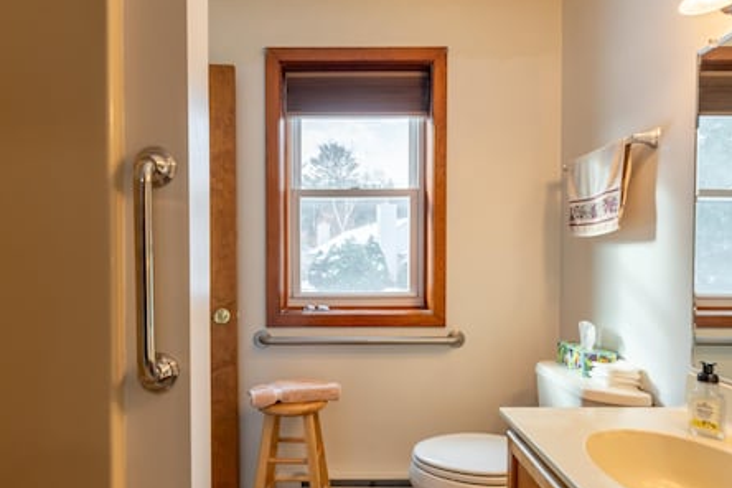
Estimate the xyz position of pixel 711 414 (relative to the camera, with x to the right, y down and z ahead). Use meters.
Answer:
(0.79, 0.40, 1.07)

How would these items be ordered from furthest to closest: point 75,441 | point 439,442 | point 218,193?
point 218,193 → point 439,442 → point 75,441

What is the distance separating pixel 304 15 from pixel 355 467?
2.08 metres

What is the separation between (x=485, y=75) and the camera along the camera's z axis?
7.15ft

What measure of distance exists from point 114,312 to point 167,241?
13 centimetres

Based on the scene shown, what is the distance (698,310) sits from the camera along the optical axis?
1.28m

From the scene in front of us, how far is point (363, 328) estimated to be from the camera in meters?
2.12

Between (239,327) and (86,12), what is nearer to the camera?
(86,12)

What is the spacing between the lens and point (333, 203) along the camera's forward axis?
7.42 ft

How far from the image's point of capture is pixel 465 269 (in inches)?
84.9

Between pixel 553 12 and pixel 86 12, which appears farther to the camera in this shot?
pixel 553 12

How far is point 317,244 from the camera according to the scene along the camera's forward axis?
2263 mm

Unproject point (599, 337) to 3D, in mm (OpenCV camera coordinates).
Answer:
(900, 364, 1805)

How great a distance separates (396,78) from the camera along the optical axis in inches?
87.8

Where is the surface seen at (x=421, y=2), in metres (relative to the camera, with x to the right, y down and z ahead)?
(0.25, -1.09, 2.17)

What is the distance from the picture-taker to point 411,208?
7.49 ft

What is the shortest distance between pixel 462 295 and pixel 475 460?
0.77 m

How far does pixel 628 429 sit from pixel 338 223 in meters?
1.49

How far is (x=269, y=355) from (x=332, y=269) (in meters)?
0.50

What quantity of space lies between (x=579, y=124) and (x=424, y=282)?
0.96m

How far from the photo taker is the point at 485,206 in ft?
7.11

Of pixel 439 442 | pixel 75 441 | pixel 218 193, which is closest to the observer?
pixel 75 441
